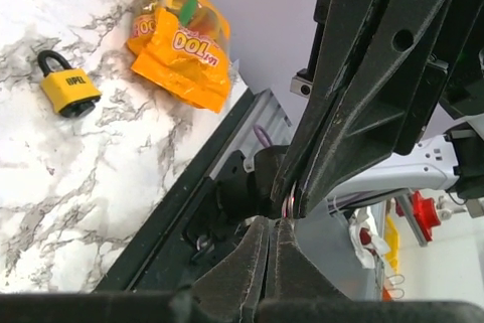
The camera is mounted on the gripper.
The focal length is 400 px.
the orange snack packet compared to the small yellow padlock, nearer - the small yellow padlock
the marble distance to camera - 38 centimetres
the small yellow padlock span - 7 centimetres
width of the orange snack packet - 14 centimetres
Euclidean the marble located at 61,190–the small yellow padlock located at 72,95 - 9 centimetres
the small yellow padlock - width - 4 centimetres
